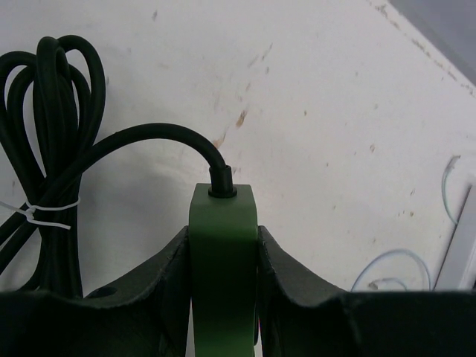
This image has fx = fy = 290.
To sit at the horizontal centre of the frame, the white power strip at (458, 269) should move left.
The photo shows the white power strip at (458, 269), relative to the green bar at (224, 223), on the right.
Pushing the white power strip at (458, 269) to the green bar at (224, 223) moves it, in depth from the camera, closer
